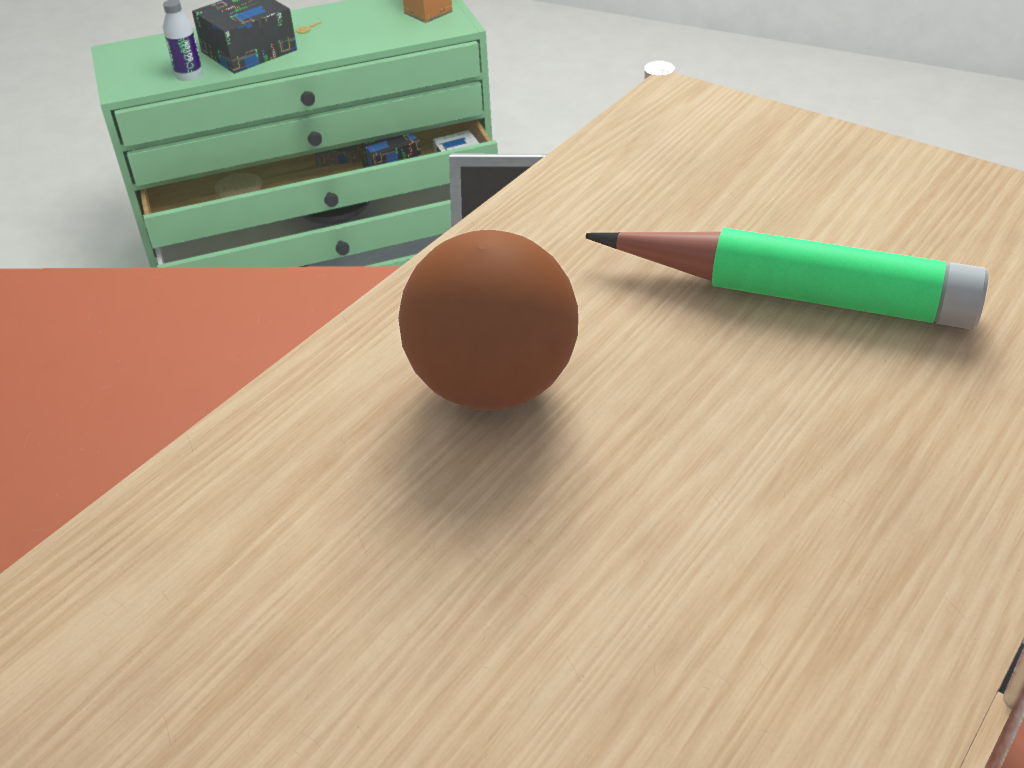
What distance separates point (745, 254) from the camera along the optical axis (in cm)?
30.4

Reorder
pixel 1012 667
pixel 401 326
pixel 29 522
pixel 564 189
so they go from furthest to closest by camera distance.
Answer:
pixel 29 522, pixel 1012 667, pixel 564 189, pixel 401 326

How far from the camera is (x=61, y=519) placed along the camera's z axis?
91.5 cm

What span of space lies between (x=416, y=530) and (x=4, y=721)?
0.09 meters

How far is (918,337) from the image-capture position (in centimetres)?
29.8

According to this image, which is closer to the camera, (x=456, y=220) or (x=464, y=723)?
(x=464, y=723)

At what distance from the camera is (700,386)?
288mm

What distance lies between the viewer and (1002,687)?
28.26 inches

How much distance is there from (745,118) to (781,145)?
0.066 feet

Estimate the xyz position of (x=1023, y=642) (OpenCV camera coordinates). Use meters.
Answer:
(0.308, 0.156, 0.698)

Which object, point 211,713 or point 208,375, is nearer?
point 211,713

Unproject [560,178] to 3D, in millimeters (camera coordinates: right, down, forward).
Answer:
(15, -64, 362)

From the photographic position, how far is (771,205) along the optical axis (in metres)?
0.35

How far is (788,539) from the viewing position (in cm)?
25.0

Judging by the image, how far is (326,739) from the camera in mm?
219

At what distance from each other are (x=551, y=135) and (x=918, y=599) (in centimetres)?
260.4

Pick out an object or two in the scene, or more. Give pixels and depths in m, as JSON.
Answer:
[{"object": "ball", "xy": [488, 320], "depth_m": 0.255}]

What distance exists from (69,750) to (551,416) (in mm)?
128
